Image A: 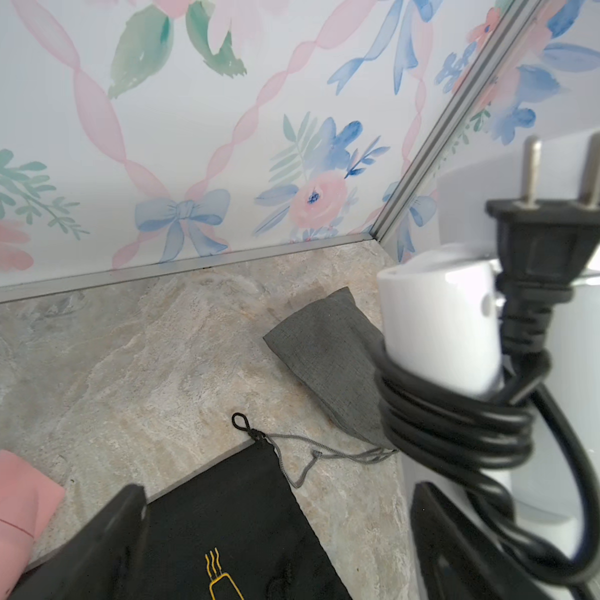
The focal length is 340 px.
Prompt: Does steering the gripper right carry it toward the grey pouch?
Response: Yes.

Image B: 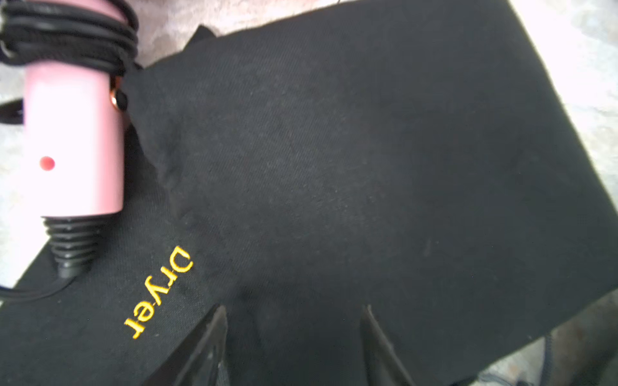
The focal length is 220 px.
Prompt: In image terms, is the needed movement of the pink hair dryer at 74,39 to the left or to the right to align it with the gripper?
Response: Right.

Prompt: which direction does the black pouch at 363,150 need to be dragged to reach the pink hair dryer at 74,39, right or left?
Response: Left.

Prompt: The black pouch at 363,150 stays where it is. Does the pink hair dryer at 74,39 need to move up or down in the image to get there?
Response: Down.

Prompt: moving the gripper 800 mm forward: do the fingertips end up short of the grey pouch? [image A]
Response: No.

